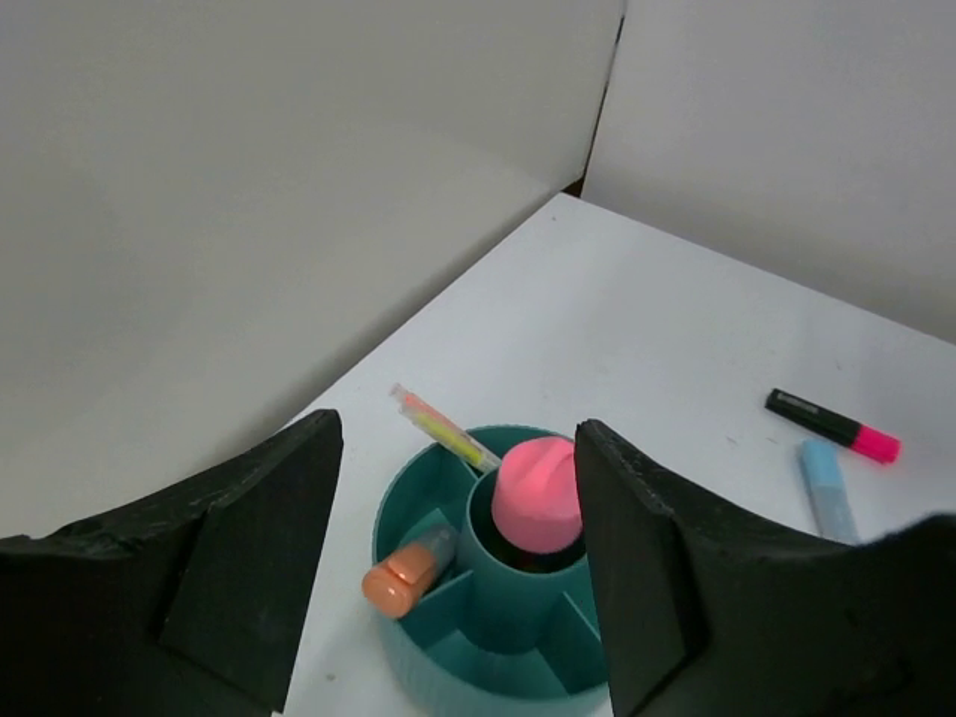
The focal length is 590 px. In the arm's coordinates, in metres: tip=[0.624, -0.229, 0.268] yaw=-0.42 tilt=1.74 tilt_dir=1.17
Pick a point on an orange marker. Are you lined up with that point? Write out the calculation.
Orange marker: at (396, 583)
Where the gripper would land if lowered vertically: (433, 669)
Offset right in the picture ~ -0.018 m
Offset up in the picture ~ 0.023 m
Picture right, in the arm's axes = (cos(yaw), sin(yaw)) = (cos(-0.42), sin(-0.42)) = (0.913, -0.408)
Picture up, in the arm's axes = (-sin(yaw), cos(yaw)) = (0.408, 0.913)
Move = offset right * picture right + offset up * picture up = -0.018 * (0.913, -0.408) + 0.023 * (0.408, 0.913) = (-0.007, 0.028) m
Target = tip + move = (0.624, -0.229) + (-0.007, 0.028) = (0.617, -0.201) m
Distance to move = sqrt((-0.007)**2 + 0.028**2) = 0.029 m
Lined up (within 0.02 m)? 0.029 >= 0.02, so no
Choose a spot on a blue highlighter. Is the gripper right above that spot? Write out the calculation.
Blue highlighter: at (817, 454)
Where the gripper would land if lowered vertically: (433, 669)
Offset right in the picture ~ 0.293 m
Offset up in the picture ~ 0.201 m
Picture right, in the arm's axes = (cos(yaw), sin(yaw)) = (cos(-0.42), sin(-0.42)) = (0.913, -0.408)
Picture up, in the arm's axes = (-sin(yaw), cos(yaw)) = (0.408, 0.913)
Move = offset right * picture right + offset up * picture up = 0.293 * (0.913, -0.408) + 0.201 * (0.408, 0.913) = (0.350, 0.064) m
Target = tip + move = (0.624, -0.229) + (0.350, 0.064) = (0.974, -0.165) m
Distance to move = sqrt(0.350**2 + 0.064**2) = 0.356 m
Lined up (within 0.02 m)? 0.356 >= 0.02, so no
